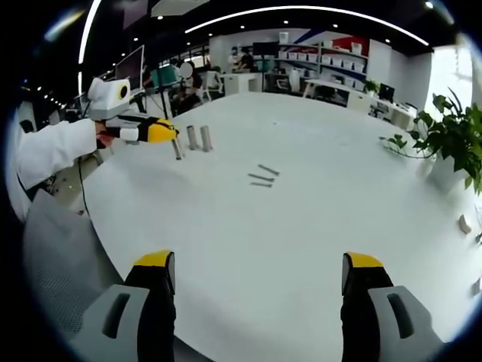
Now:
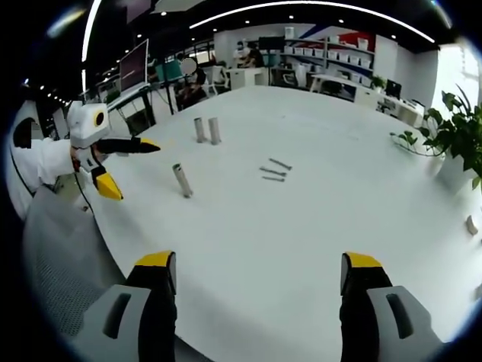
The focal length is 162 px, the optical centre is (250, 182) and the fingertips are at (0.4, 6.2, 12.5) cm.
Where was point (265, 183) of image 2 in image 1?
[256, 188]
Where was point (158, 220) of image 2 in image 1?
[154, 224]
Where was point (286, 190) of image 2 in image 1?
[278, 195]
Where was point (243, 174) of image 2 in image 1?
[234, 180]
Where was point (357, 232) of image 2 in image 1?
[347, 233]
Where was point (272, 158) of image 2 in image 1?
[262, 164]
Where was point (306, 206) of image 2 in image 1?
[295, 210]
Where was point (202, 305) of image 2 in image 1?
[198, 306]
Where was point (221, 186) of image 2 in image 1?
[213, 192]
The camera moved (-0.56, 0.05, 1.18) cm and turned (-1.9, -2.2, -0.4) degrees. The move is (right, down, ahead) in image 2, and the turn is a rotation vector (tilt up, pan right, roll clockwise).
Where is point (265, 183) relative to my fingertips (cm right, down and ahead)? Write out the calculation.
Same point in image 1: (256, 188)
Lens distortion: small
Without the rotation = (256, 188) rotated by (1.9, 2.2, 0.4) degrees = (262, 183)
Parallax in x = 262 - 265 = -3 px, too small to triangulate
Depth by eye ≈ 27.6 cm
Right of the camera ≈ 2.7 cm
Down from the camera ≈ 0.0 cm
Offset = (right, down, depth) - fingertips = (2.7, 0.0, 27.6) - (0.4, 6.2, 12.5) = (2.3, -6.2, 15.1) cm
If I closed now, would that point be between the fingertips? no
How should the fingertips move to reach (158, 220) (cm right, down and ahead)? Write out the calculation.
Same point in image 1: (154, 224)
Lens distortion: too large to triangulate
Depth by eye ≈ 22.4 cm
Right of the camera ≈ -14.7 cm
Down from the camera ≈ 6.0 cm
Offset = (right, down, depth) - fingertips = (-14.7, 6.0, 22.4) - (0.4, 6.2, 12.5) = (-15.1, -0.2, 9.9) cm
If I closed now, would that point be between the fingertips? no
